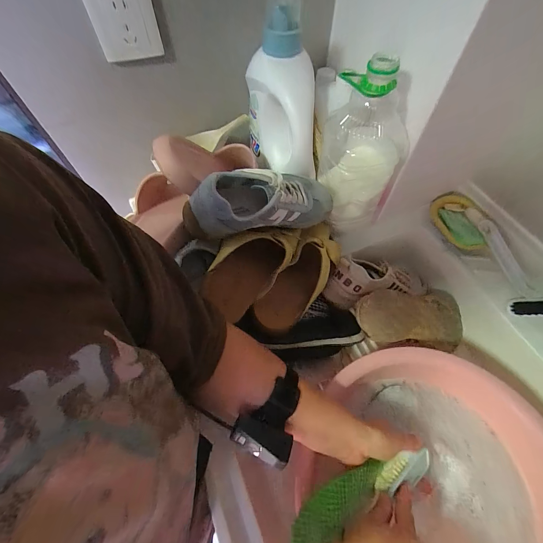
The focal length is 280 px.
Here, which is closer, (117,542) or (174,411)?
(117,542)

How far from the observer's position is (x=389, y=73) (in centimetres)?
35.9

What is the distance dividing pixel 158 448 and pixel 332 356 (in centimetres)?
31.6

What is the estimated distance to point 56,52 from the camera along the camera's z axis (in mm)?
442

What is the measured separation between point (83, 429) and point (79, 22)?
1.710 feet

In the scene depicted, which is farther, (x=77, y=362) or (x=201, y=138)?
(x=201, y=138)

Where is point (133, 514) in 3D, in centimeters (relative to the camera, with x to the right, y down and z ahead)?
(-8.8, 15.6, 17.9)

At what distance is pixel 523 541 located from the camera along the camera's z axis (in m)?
0.375

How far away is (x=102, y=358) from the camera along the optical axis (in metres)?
0.178

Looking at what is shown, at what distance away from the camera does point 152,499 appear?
0.627 feet

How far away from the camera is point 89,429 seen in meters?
0.170

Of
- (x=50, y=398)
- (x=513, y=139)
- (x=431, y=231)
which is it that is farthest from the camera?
(x=431, y=231)

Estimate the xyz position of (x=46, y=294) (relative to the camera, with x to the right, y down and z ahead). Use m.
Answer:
(-0.130, 0.013, 0.161)

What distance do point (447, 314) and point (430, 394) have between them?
0.500 ft

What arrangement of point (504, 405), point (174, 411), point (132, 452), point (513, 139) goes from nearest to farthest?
1. point (132, 452)
2. point (174, 411)
3. point (504, 405)
4. point (513, 139)

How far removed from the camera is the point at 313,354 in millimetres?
448

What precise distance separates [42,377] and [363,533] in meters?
0.340

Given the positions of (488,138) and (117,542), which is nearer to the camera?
(117,542)

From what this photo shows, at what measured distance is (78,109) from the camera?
522mm

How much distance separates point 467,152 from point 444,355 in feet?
1.204

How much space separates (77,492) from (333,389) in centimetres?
33.8

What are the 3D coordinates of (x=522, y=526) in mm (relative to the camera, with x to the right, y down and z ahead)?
(343, 350, 382)

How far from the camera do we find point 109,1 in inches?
14.74
